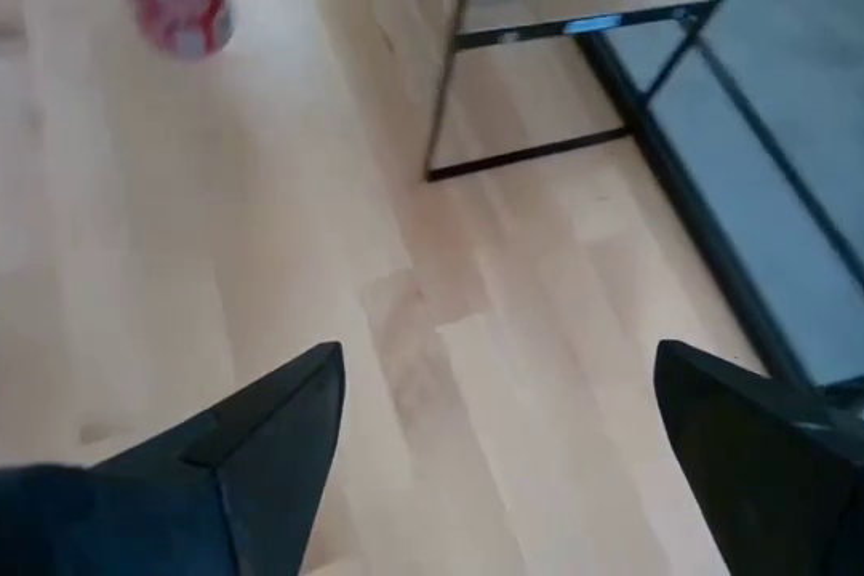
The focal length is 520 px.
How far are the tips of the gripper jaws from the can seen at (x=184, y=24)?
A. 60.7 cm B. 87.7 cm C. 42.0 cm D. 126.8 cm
C. 42.0 cm
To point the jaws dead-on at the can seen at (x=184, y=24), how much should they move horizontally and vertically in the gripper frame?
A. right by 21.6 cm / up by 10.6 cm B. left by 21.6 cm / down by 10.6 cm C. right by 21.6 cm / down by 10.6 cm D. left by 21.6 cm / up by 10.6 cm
D. left by 21.6 cm / up by 10.6 cm
